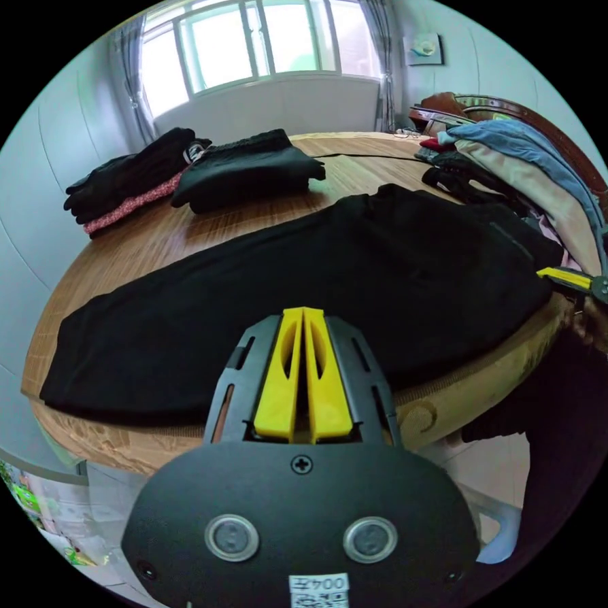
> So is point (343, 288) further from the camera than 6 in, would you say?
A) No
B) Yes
B)
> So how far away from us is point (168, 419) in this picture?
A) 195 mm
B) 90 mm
A)
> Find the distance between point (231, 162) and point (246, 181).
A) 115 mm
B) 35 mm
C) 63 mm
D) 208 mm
D)
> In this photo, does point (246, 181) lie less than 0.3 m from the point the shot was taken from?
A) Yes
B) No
B)
